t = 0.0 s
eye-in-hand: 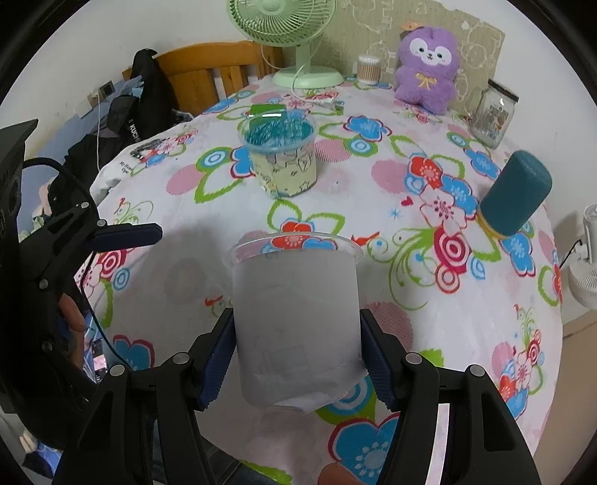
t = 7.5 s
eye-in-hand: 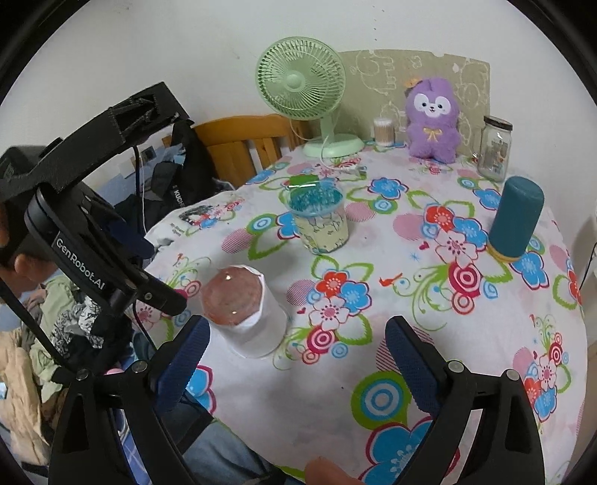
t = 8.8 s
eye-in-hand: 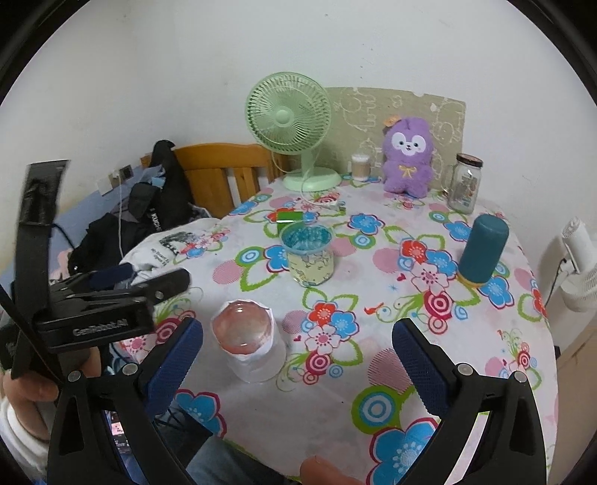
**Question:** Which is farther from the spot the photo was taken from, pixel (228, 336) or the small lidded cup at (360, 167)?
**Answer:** the small lidded cup at (360, 167)

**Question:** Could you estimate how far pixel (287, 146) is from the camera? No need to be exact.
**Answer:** 53 cm

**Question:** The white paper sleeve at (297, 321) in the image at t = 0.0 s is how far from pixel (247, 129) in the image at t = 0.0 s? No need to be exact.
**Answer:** 20 cm

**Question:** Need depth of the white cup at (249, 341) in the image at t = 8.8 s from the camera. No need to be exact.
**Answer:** 19 cm

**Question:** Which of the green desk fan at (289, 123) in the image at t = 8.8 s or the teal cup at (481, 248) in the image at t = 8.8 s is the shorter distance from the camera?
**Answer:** the teal cup

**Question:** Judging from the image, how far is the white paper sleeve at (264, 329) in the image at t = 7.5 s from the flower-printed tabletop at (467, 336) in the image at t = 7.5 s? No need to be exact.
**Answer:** 20 cm

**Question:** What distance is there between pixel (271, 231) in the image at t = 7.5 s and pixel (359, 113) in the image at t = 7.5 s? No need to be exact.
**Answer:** 48 cm

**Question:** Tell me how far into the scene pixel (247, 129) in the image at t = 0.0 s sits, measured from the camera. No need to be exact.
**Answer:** 20 cm

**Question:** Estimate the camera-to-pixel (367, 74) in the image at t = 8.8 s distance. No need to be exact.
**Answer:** 47 cm

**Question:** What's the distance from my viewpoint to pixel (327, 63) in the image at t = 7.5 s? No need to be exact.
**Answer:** 35 cm

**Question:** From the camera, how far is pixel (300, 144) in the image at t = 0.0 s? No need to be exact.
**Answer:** 18 cm

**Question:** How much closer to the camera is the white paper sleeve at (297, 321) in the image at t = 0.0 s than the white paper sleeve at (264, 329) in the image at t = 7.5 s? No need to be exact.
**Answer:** 10 cm

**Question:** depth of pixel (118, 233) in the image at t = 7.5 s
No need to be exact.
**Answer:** 16 cm

